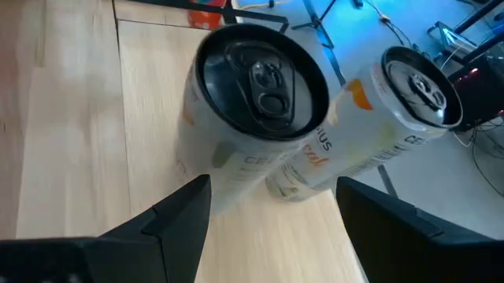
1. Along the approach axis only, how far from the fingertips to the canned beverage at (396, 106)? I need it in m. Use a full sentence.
Projected onto the approach axis, the distance from the fingertips to the canned beverage at (396, 106) comes to 0.029m.
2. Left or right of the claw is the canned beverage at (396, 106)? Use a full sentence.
Relative to the gripper, the canned beverage at (396, 106) is on the right.
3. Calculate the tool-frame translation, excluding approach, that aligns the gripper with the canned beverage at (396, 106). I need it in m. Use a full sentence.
To center the canned beverage at (396, 106) on the tool axis, the gripper moves 0.059m right and 0.028m up.
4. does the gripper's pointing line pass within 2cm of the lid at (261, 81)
no
